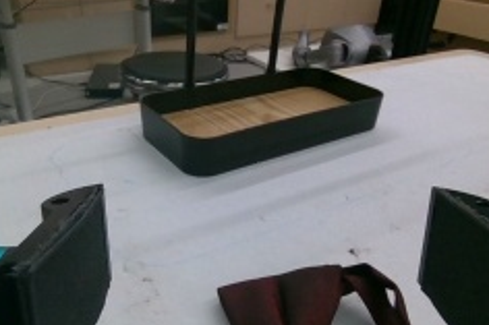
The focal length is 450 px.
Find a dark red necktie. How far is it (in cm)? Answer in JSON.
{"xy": [280, 307], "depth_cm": 19.2}
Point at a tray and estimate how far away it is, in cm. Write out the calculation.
Pixel: (214, 116)
Endpoints: (149, 140), (379, 100)
Size in pixels = sqrt((379 - 149)^2 + (140 - 100)^2) = 233 px
Physical size: about 19.7 cm
Distance from the camera = focal length * physical size / size in pixels = 450 * 19.7 / 233 = 38.0 cm
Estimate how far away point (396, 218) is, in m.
0.28
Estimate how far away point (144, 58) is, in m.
1.33
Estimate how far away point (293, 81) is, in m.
0.45
